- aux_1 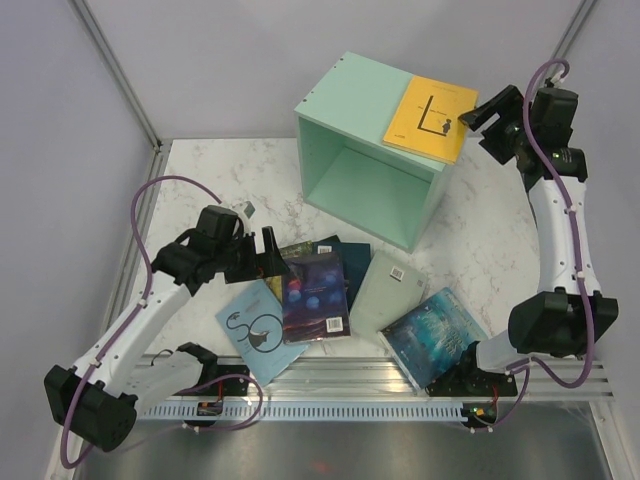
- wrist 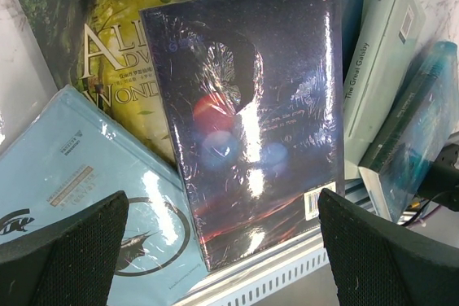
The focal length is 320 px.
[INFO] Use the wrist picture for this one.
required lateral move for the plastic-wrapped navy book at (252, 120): Right
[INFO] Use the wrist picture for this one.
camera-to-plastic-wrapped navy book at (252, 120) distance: 10in
